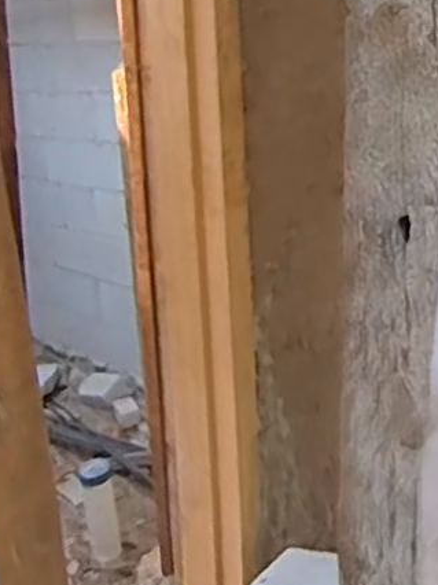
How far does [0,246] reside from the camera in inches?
26.25

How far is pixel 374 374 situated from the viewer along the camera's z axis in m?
0.24

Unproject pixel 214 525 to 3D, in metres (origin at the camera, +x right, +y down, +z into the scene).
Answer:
(-0.003, 0.284, 1.084)

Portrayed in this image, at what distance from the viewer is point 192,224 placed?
0.95 meters

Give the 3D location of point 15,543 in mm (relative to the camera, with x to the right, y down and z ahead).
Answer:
(-170, 204, 733)

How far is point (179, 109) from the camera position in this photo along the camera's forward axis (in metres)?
0.90

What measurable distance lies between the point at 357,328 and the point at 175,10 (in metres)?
0.69

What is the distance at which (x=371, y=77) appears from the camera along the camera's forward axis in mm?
218

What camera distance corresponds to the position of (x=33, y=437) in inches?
28.81

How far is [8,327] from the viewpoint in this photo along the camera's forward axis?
67.0cm

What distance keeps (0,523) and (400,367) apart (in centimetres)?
58.0

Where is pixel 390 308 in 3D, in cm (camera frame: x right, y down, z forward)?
(5.0, 0.4, 23.4)

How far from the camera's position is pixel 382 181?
22.6cm

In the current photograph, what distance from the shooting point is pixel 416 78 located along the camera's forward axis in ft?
0.69
